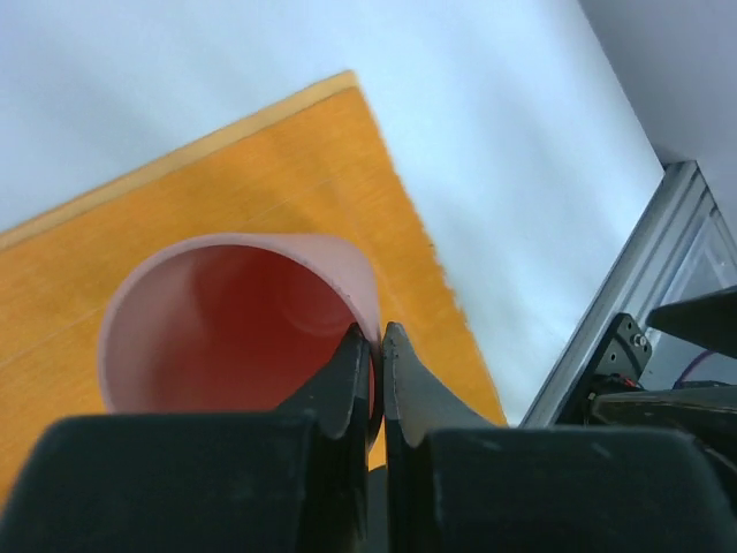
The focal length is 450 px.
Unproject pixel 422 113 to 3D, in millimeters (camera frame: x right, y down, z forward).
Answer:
(35, -119, 326)

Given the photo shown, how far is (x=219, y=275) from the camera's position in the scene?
0.173m

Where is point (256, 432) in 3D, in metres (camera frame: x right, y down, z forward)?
(-0.009, 0.012, 0.034)

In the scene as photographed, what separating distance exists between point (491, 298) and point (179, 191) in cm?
24.7

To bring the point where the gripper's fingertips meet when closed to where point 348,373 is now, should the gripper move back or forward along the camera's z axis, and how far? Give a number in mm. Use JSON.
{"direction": "back", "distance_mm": 51}

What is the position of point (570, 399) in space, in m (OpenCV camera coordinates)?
(0.185, 0.115, 0.422)

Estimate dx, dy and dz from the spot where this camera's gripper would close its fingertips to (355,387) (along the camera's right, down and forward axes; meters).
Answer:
(-0.005, 0.003, -0.058)

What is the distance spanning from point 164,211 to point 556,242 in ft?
1.064

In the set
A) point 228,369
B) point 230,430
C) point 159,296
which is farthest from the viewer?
point 228,369

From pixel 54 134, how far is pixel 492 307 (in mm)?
312

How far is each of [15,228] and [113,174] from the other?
5.1 centimetres

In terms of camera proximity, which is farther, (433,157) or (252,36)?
(433,157)

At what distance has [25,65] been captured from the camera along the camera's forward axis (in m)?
0.213

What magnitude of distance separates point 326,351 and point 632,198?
39.4 centimetres

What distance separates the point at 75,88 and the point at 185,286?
5.80 inches

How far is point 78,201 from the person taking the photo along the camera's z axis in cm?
22.5

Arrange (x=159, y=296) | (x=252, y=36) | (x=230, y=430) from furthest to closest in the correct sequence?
1. (x=252, y=36)
2. (x=159, y=296)
3. (x=230, y=430)

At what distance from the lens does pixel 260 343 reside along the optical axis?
7.78 inches

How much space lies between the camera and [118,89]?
232mm

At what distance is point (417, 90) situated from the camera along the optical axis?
323 millimetres

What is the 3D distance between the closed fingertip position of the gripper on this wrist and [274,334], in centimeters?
7.7

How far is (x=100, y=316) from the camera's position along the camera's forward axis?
0.232m

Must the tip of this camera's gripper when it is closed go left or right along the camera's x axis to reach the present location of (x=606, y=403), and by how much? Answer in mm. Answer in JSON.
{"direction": "right", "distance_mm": 116}

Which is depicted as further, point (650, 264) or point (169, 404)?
point (650, 264)

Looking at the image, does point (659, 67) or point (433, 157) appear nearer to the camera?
point (433, 157)

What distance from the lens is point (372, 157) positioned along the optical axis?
0.306 meters

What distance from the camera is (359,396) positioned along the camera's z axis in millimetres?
86
